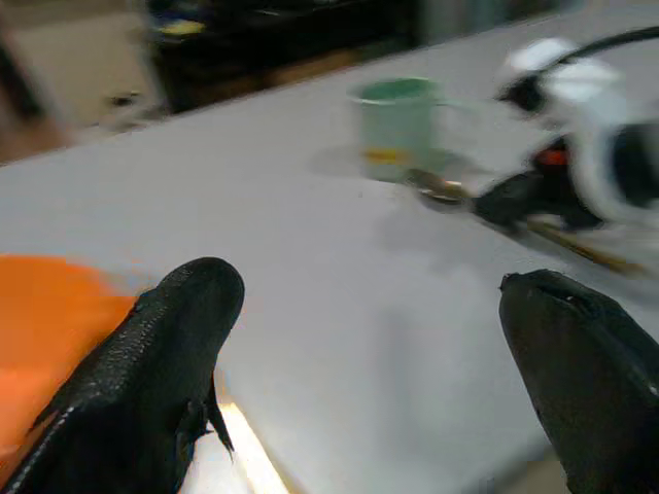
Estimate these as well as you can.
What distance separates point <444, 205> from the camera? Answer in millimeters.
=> ~355 millimetres
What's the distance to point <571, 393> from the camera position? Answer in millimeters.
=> ~73 millimetres
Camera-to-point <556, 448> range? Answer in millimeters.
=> ~79 millimetres
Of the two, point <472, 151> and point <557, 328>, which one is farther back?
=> point <472, 151>
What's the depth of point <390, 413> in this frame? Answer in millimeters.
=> ~211 millimetres
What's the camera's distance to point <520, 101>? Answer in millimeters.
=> ~227 millimetres
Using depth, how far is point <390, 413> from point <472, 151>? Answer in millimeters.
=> ~301 millimetres
